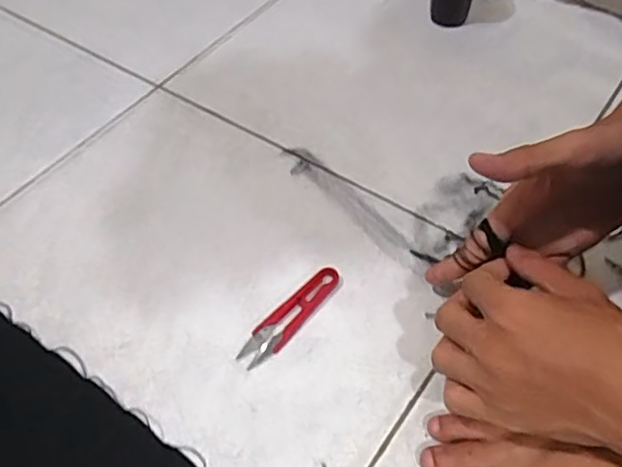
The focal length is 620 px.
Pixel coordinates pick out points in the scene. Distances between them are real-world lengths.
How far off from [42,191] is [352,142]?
11.35 inches

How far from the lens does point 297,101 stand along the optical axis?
0.633 metres

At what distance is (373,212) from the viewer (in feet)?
1.763

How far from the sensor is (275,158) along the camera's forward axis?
57.5 cm

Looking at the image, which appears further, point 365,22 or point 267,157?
point 365,22

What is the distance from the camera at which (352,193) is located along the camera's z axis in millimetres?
548

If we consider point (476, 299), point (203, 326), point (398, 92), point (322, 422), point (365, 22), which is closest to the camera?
point (476, 299)

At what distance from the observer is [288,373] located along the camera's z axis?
1.453 feet

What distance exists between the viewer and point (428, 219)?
53.0 centimetres

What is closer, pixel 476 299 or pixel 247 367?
pixel 476 299

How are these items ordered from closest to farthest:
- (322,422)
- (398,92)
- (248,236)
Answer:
(322,422), (248,236), (398,92)

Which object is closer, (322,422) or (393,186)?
(322,422)

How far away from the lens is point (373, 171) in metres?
0.565

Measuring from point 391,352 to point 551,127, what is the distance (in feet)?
0.993

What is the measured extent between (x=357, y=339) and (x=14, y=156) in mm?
370

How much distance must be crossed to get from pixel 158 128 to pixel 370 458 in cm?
37.1

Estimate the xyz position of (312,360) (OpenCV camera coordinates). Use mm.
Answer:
(1, 93, 450)

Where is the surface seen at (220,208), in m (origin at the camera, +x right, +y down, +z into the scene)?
(-0.079, -0.022, 0.540)

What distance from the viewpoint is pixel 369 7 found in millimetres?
736

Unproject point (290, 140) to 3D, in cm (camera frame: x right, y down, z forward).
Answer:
(-1.9, -8.9, 59.0)

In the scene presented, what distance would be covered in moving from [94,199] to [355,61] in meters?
0.317

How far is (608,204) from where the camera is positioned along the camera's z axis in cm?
38.9

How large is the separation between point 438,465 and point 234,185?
0.293 metres
